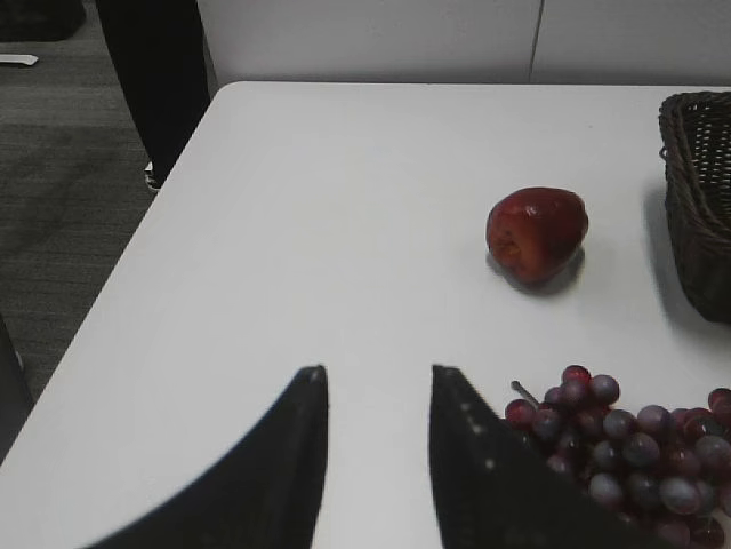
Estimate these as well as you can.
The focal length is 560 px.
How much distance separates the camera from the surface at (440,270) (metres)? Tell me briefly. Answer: 0.455 m from the camera.
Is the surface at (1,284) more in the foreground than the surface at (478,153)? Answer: No.
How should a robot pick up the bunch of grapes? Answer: Grip it gently, ideally by the stem, so that no grapes get crushed or pulled off.
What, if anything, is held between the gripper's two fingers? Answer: Nothing
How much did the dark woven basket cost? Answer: I can't tell the basket's price from a photo.
